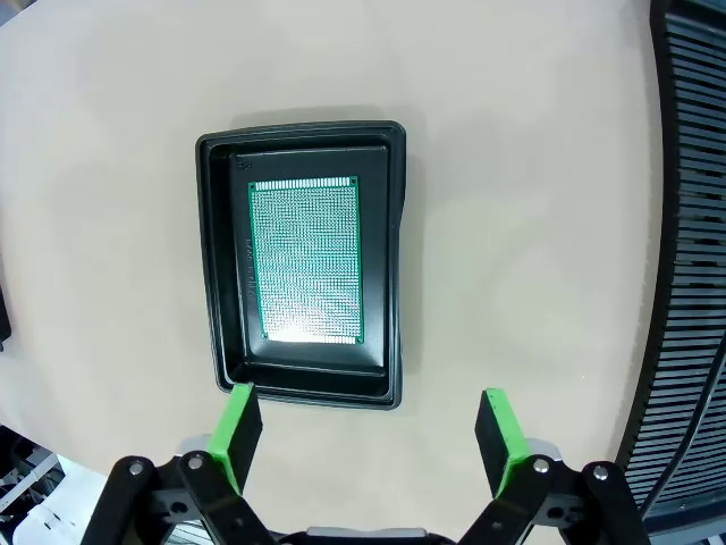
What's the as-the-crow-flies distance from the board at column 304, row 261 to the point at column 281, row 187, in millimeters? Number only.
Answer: 55
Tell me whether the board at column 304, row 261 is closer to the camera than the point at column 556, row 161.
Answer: no
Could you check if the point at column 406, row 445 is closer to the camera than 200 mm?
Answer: no
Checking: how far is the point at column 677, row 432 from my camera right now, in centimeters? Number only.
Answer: 24.8
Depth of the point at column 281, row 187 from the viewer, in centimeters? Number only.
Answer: 27.6
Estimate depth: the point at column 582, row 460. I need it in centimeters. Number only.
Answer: 29.2
